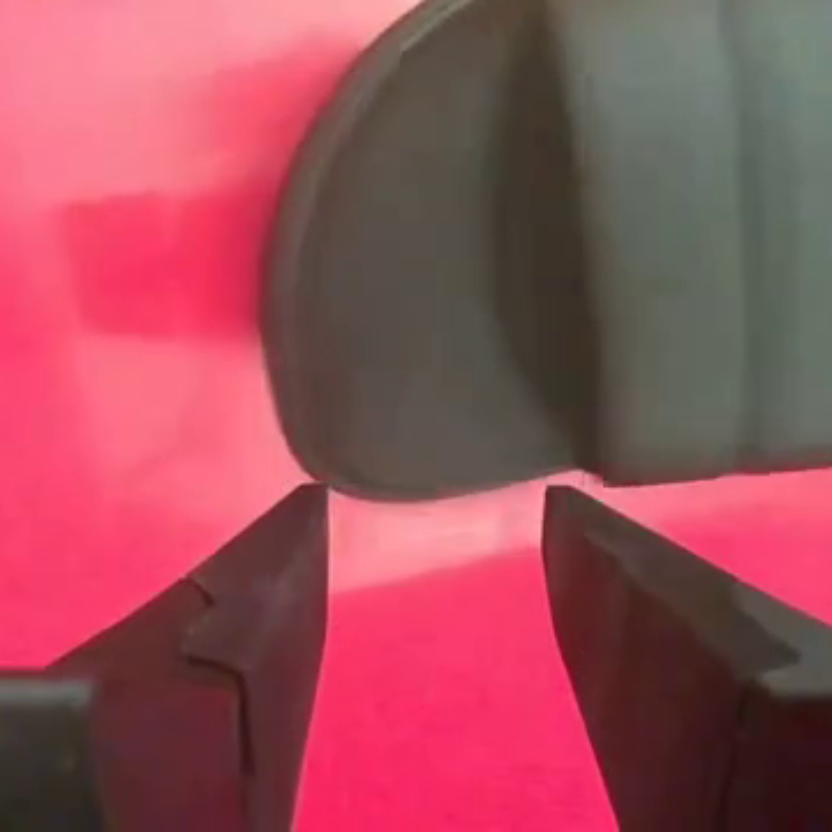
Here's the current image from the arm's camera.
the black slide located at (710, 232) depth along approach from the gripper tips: 2 cm
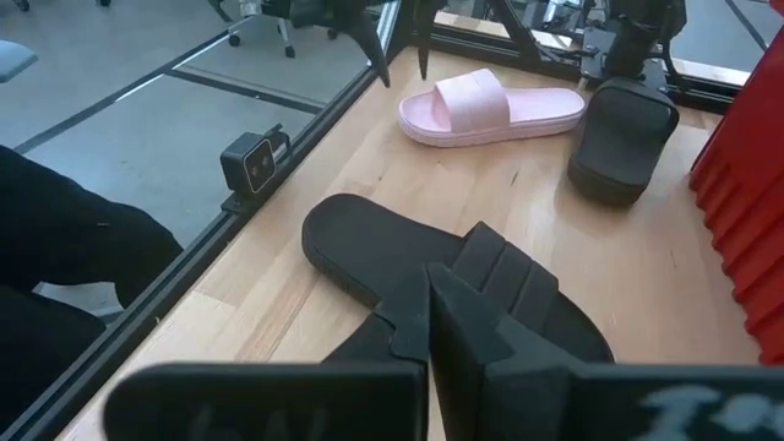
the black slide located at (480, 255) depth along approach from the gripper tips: 16 cm
